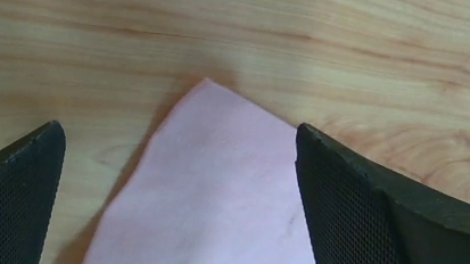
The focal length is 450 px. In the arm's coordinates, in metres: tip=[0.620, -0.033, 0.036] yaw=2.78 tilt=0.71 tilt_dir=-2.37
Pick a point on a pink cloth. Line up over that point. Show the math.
Pink cloth: at (200, 256)
Going straight down, the gripper lands at: (163, 123)
Offset right in the picture ≈ 0.017 m
Offset up in the picture ≈ -0.063 m
Picture right, in the arm's axes = (cos(yaw), sin(yaw)) = (cos(2.78), sin(2.78)) = (-0.935, 0.354)
Picture up, in the arm's axes = (-sin(yaw), cos(yaw)) = (-0.354, -0.935)
Move = offset right × picture right + offset up × picture up = 0.017 × (-0.935, 0.354) + (-0.063) × (-0.354, -0.935) = (0.006, 0.065) m
Goal = tip + move = (0.620, -0.033) + (0.006, 0.065) = (0.626, 0.032) m
Length of the move = √(0.006² + 0.065²) = 0.065 m
Lined up already (within 0.02 m)? 0.065 ≥ 0.02, so no
